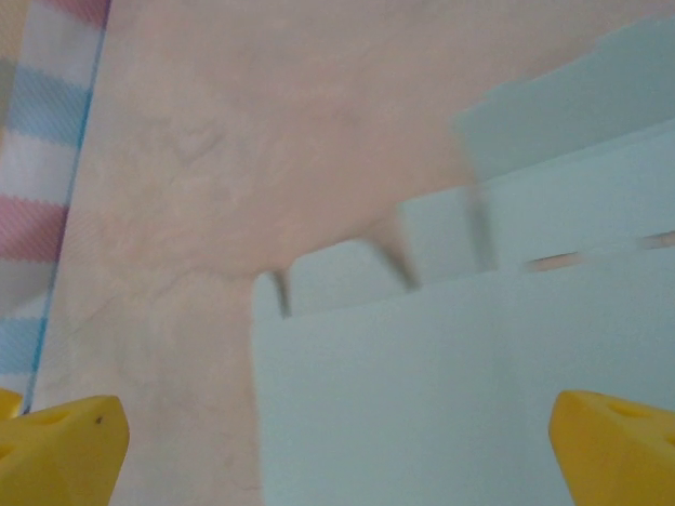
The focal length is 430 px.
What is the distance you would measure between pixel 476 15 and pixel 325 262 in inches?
6.44

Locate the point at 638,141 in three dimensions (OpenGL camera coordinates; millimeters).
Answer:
(124, 46, -176)

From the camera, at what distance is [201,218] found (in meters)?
0.368

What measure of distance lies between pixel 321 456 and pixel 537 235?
0.589 ft

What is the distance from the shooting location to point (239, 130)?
1.139 feet

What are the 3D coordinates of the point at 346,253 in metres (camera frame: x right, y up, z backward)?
(0.006, 0.000, -0.265)

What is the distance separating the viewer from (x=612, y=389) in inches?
6.79

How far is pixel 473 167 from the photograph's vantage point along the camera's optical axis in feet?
0.720

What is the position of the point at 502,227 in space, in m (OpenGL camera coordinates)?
(0.080, 0.012, -0.207)

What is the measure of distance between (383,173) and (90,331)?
0.419 meters

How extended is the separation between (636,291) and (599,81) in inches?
3.64

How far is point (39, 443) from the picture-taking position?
0.069 metres

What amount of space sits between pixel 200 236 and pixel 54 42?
0.426m

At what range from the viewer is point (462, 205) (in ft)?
0.726

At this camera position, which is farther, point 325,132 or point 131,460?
point 131,460

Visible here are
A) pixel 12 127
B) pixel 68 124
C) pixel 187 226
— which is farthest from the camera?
pixel 68 124

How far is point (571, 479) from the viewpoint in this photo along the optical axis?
3.47 inches

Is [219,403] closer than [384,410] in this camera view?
No

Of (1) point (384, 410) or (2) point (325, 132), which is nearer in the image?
(1) point (384, 410)

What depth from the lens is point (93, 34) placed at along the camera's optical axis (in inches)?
23.41

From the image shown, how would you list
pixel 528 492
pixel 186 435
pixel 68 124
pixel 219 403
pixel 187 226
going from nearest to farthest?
pixel 528 492 → pixel 219 403 → pixel 186 435 → pixel 187 226 → pixel 68 124

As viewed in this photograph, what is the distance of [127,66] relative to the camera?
502mm

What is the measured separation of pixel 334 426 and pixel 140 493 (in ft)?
0.820
